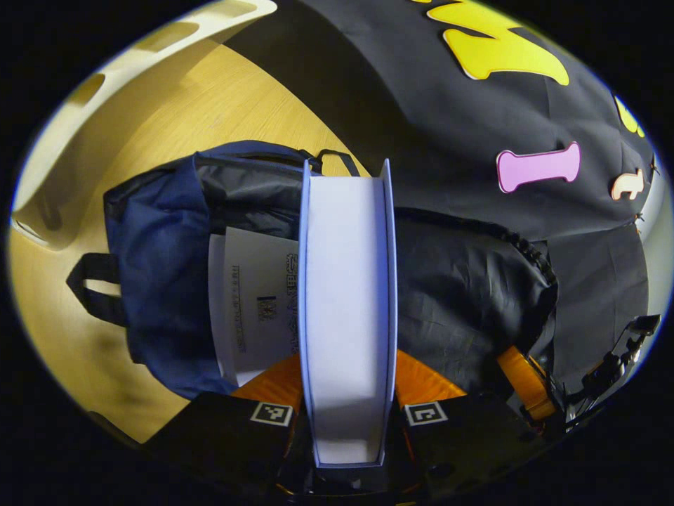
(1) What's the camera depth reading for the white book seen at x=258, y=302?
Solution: approx. 195 millimeters
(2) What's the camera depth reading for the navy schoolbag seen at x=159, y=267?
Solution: approx. 148 millimeters
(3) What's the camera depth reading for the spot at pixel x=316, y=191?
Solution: approx. 103 millimeters
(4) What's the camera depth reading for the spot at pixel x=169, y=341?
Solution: approx. 149 millimeters
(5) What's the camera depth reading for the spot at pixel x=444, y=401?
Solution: approx. 61 millimeters
